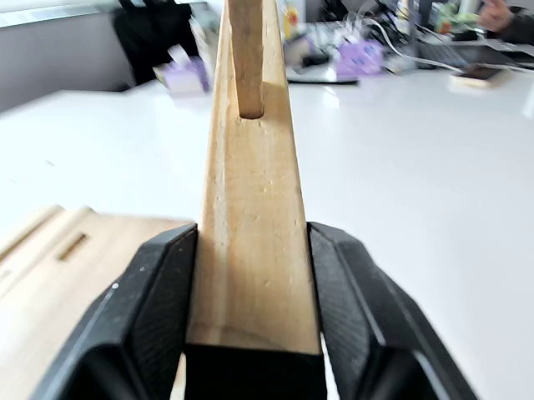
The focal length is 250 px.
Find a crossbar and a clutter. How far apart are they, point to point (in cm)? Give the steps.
Crossbar: at (248, 50), depth: about 9.6 cm
Clutter: at (359, 54), depth: about 58.9 cm
Offset across the image: about 38.5 cm
Depth offset = 58.9 - 9.6 = 49.3 cm
Straight-line distance = sqrt(offset across the image^2 + depth offset^2) = sqrt(38.5^2 + 49.3^2) = 62.6 cm
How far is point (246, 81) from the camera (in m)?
0.105
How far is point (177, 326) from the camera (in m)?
0.070
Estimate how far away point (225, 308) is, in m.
0.077
